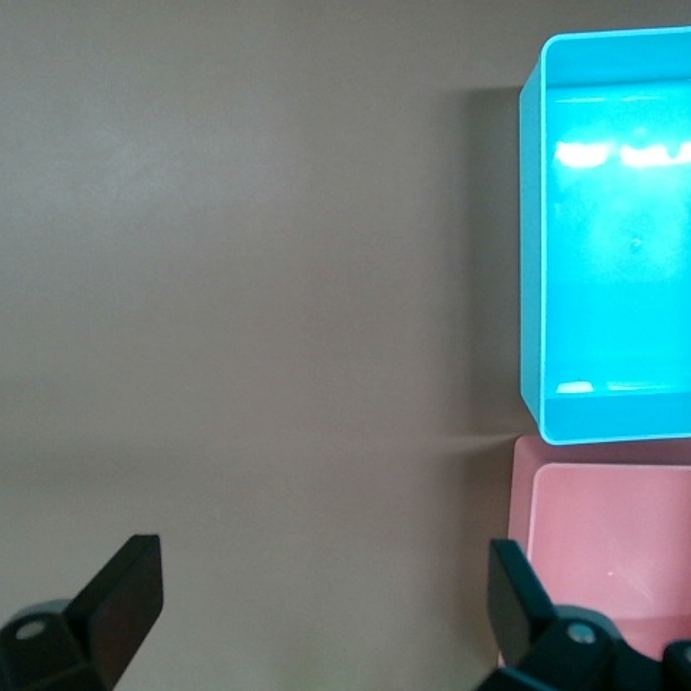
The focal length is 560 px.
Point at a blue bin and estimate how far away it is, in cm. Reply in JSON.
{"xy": [671, 143], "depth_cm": 53.6}
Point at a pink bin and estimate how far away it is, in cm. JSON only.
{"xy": [674, 536], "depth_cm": 61.2}
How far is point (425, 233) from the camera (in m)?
0.55
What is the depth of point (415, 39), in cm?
51.5
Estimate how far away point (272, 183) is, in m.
0.54
